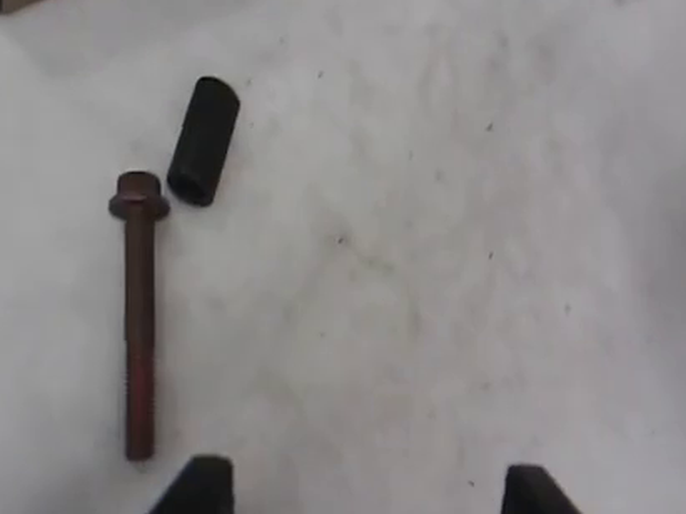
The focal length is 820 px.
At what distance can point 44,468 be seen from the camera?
8.49 inches

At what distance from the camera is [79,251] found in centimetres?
23.6

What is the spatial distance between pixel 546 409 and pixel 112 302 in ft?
0.484

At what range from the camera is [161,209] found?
0.242 meters

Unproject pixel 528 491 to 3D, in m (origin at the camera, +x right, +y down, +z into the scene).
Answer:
(0.026, 0.033, 0.115)

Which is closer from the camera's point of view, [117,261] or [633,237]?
[117,261]

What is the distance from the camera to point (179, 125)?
25.9 centimetres

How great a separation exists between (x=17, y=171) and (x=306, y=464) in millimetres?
118

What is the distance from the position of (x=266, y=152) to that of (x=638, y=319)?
153 millimetres

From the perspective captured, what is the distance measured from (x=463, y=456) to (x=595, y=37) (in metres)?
0.188

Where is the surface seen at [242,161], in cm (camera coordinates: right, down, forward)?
(-3.2, -3.0, 26.3)

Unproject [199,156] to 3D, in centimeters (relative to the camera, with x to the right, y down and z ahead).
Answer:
(-4.3, -3.0, 24.7)

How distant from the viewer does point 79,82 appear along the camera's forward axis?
25.2 cm

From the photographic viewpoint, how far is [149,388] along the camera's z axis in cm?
22.6

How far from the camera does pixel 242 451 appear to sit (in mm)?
237

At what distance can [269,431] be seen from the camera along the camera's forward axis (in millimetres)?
241

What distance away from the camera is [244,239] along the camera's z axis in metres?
0.255

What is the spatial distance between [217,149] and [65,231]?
5.0 cm

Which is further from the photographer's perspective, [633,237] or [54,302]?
[633,237]

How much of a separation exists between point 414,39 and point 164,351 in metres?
0.148
